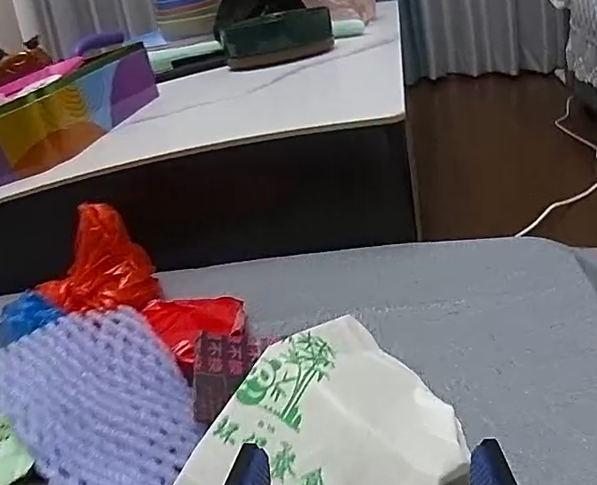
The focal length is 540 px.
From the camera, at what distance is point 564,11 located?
4.846 feet

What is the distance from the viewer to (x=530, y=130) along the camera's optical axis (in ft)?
4.750

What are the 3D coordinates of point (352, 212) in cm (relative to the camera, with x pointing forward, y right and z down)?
(39.2, 3.9, -2.2)

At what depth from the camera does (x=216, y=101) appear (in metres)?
0.520

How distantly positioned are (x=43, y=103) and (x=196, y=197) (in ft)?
0.605

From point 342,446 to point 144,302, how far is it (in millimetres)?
212

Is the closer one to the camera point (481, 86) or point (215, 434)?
point (215, 434)

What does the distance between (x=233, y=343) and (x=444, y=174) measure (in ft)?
3.623

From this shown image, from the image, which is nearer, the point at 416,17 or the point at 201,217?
the point at 201,217

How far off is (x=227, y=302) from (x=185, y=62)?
21.84 inches

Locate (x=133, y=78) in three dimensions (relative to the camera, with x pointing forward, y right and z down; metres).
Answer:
(0.587, -0.191, -0.191)

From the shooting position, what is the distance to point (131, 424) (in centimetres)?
23.3

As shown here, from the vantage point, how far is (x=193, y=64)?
0.767m

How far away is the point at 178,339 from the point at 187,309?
2.8cm

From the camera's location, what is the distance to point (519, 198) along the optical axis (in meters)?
1.098

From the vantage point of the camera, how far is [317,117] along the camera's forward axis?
38.4 cm

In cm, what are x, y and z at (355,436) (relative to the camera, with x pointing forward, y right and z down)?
(19.3, 2.1, 7.2)

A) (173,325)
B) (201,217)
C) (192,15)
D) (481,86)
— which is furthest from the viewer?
(481,86)

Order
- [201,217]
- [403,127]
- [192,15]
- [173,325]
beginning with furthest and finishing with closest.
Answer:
[192,15] > [201,217] > [403,127] > [173,325]

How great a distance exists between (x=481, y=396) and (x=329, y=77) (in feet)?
1.191

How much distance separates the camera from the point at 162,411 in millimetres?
243

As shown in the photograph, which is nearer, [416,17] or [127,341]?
[127,341]

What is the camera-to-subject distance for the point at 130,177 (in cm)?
40.4
